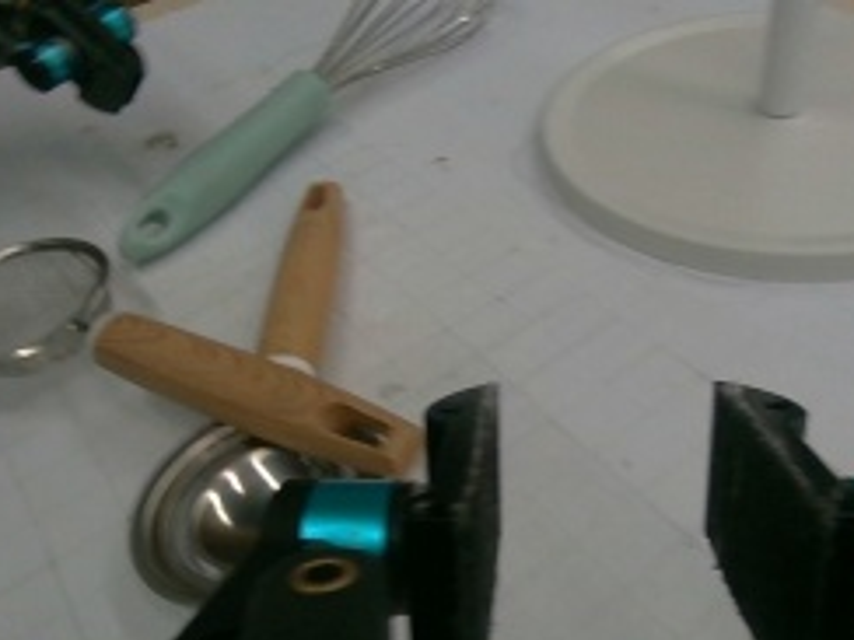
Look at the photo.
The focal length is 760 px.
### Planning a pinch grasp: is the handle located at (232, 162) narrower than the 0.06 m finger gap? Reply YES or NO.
YES

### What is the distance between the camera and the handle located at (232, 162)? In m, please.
0.340 m

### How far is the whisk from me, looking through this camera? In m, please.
0.328 m

